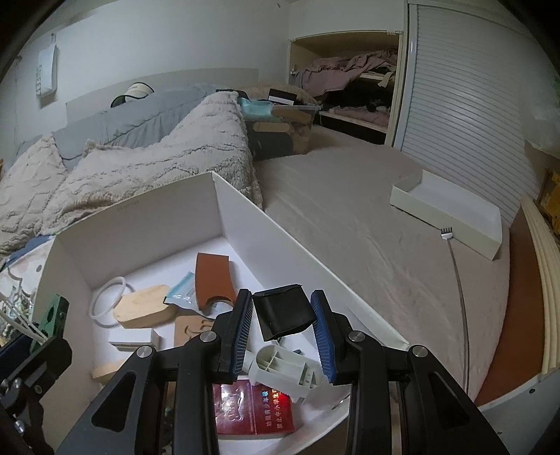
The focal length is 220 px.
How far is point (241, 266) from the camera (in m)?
0.30
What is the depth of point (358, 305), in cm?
12.6
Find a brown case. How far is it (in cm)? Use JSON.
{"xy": [214, 280], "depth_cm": 24.4}
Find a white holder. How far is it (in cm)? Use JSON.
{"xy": [283, 367], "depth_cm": 16.8}
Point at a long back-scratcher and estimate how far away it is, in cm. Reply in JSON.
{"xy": [459, 287], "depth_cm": 27.7}
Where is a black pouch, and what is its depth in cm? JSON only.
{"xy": [283, 312], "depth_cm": 10.1}
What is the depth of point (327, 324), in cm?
8.8
